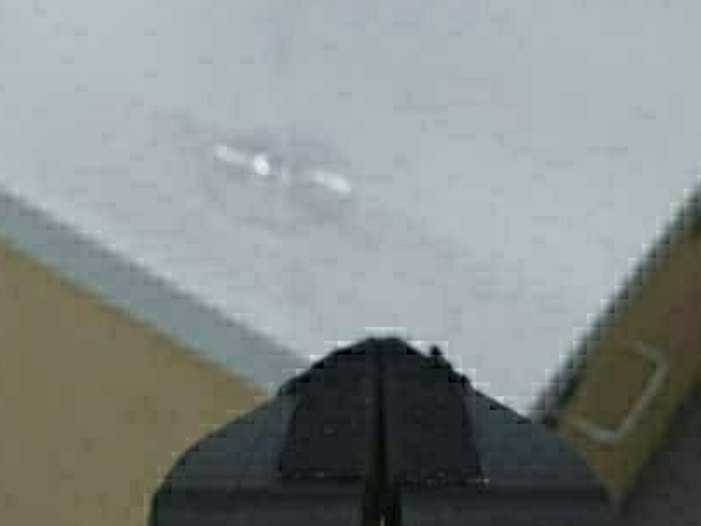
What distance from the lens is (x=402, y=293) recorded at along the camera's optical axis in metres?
0.500

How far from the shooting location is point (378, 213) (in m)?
0.543

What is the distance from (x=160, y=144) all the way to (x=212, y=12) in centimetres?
13.6

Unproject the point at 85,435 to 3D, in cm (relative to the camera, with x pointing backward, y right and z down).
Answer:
(-67.4, -15.6, 10.1)

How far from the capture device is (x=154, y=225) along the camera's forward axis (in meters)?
0.526

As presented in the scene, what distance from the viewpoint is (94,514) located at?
724 mm

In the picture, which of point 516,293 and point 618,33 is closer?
point 516,293

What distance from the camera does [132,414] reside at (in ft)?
2.064

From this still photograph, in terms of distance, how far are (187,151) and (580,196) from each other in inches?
7.67

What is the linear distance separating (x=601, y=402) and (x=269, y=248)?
14.96 inches

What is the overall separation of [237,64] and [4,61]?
123 mm

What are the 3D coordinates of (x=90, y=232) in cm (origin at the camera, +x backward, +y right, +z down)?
(-52.3, -11.7, -1.3)

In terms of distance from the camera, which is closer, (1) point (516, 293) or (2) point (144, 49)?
(1) point (516, 293)

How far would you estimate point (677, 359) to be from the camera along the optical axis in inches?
45.72

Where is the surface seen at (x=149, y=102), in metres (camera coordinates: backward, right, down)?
(-0.602, -0.104, -0.083)

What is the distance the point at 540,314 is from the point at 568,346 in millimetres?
22

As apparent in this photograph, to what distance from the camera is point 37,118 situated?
1.922 ft

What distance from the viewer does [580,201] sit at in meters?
0.562

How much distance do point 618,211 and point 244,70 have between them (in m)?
0.218

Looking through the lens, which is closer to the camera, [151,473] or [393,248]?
[393,248]

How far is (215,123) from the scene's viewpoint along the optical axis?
59.1 centimetres
